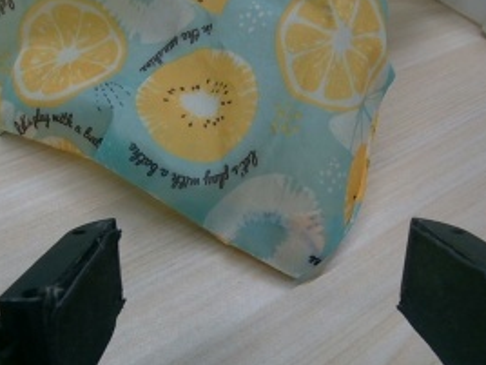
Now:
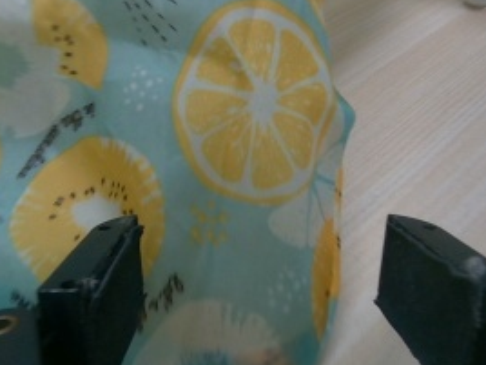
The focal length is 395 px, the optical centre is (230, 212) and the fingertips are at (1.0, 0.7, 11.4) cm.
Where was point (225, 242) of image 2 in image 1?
[296, 133]
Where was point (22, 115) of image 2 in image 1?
[151, 26]
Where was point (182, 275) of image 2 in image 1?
[259, 152]
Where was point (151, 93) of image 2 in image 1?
[261, 21]
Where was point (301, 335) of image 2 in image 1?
[335, 214]
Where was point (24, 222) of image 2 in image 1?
[145, 98]
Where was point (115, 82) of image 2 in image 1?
[233, 10]
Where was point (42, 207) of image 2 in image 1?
[159, 92]
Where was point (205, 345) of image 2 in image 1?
[266, 207]
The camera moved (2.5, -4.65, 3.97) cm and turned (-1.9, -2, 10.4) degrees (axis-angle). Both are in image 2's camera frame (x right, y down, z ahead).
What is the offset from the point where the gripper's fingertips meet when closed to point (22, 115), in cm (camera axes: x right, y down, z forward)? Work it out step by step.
Match in image 1: (151, 26)
Lens distortion: small
With the camera's turn undone = (151, 26) rotated by (1.9, 2, -10.4) degrees = (130, 28)
Parallax in x = 130 − 22 = 108 px
Pixels from centre = 130 − 230 = -100 px
Depth = (focal length × move right − pixels from centre × move ahead) / parallax = (395 × 2.5 − (-100) × 3.97) / 108 = (987.5 − (-397)) / 108 = 1384.5 / 108 = 12.8 cm
Right of the camera = (x − centre x) × depth / focal length = (22 − 230) × 12.8 / 395 = -6.7 cm
Down from the camera = (y − centre y) × depth / focal length = (115 − 212) × 12.8 / 395 = -3.1 cm
Offset = (right, down, depth) − fingertips = (-6.7, -3.1, 12.8) − (1.0, 0.7, 11.4) = (-7.7, -3.8, 1.4) cm
Between the fingers? no
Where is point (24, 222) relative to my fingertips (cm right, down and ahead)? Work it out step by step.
Match in image 1: (145, 98)
Lens distortion: small
With the camera's turn undone = (145, 98) rotated by (1.9, 2, -10.4) degrees = (138, 101)
Parallax in y = 101 − 222 = -121 px
Pixels from centre = 101 − 212 = -111 px
Depth = (focal length × move down − pixels from centre × move ahead) / parallax = (395 × (-4.65) − (-111) × 3.97) / (-121) = (-1836.75 − (-440.67)) / (-121) = -1396.08 / (-121) = 11.5 cm
Right of the camera = (x − centre x) × depth / focal length = (24 − 230) × 11.5 / 395 = -6.0 cm
Down from the camera = (y − centre y) × depth / focal length = (222 − 212) × 11.5 / 395 = 0.3 cm
Offset = (right, down, depth) − fingertips = (-6.0, 0.3, 11.5) − (1.0, 0.7, 11.4) = (-7.0, -0.4, 0.1) cm
Between the fingers? no
